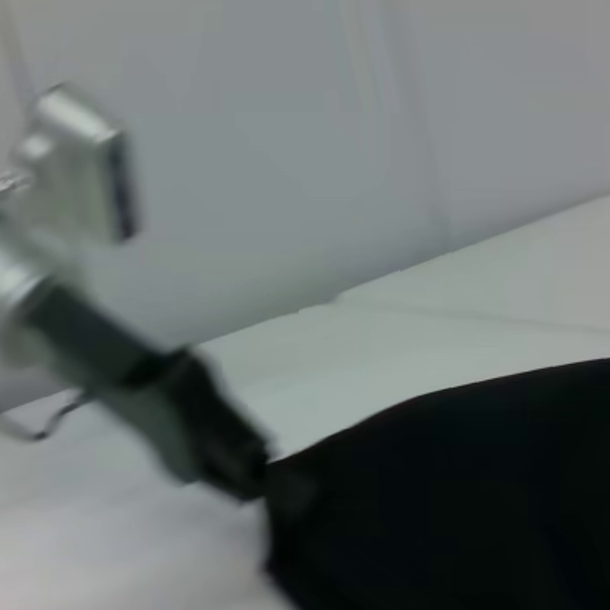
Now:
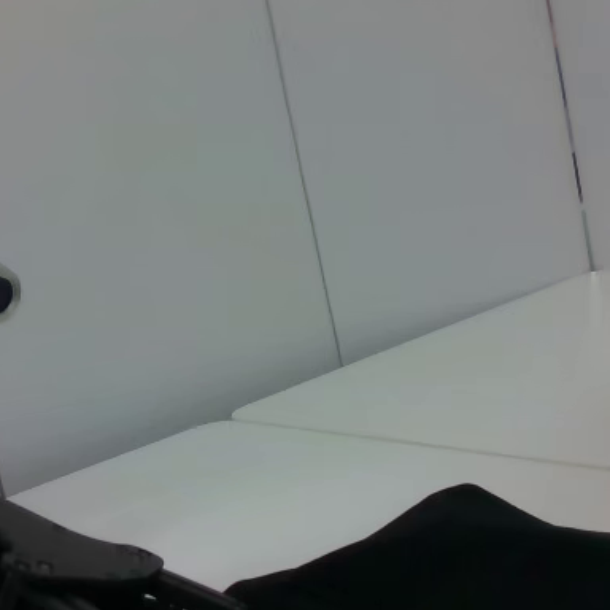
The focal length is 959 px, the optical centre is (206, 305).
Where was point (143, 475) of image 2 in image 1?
[248, 353]
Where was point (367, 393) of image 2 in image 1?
[477, 277]
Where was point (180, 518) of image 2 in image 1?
[289, 392]
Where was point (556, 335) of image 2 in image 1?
out of view
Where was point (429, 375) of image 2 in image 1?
[544, 259]
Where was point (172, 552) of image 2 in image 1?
[283, 421]
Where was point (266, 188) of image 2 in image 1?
[374, 64]
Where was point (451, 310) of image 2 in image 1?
[565, 196]
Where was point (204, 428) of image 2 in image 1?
[306, 310]
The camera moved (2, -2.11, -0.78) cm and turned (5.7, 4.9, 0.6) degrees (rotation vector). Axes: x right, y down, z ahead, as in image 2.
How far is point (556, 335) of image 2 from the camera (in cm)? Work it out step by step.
In image 1: out of view, so can't triangulate
Depth by eye ≈ 93.8 cm
